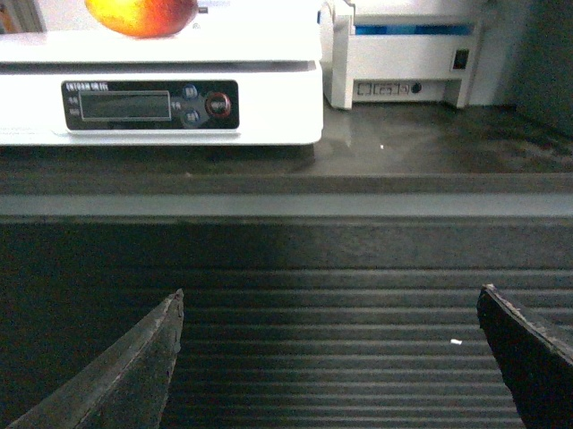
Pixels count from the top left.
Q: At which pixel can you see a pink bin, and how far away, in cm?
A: I can't answer that: there isn't a pink bin in the photo.
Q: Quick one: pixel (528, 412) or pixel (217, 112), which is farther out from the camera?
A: That's pixel (217, 112).
